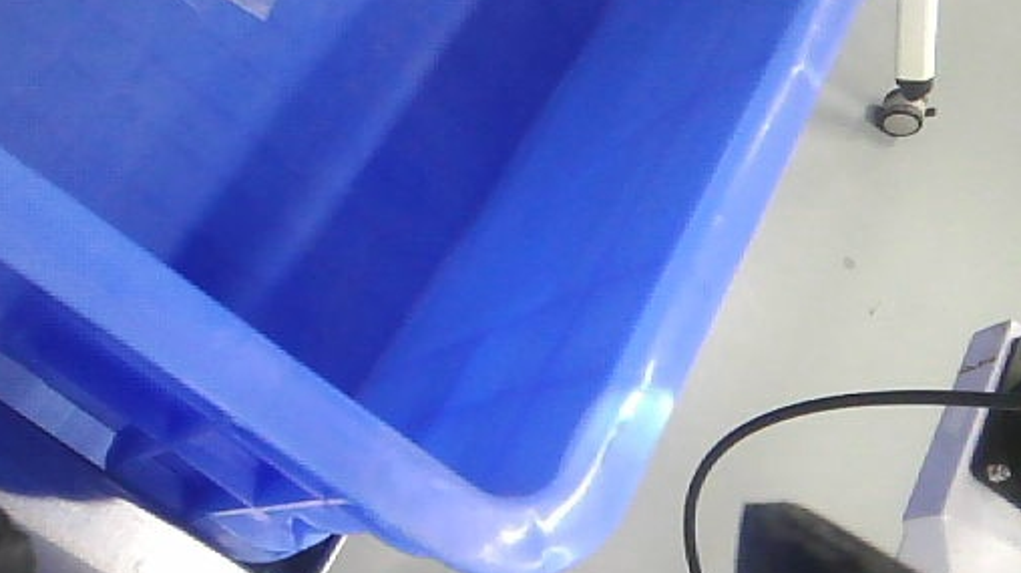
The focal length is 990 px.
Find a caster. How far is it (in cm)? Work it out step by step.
Position in the image: (899, 115)
Edges: (886, 96), (920, 130)
Size in the image = sqrt((920 - 886)**2 + (130 - 96)**2) = 48 px
True size ~ 8.2 cm
Distance from the camera = focal length * true size / size in the image = 990 * 8.2 / 48 = 169.1 cm
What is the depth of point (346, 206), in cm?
35.5
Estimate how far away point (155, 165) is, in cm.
32.6
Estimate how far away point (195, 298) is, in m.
0.15
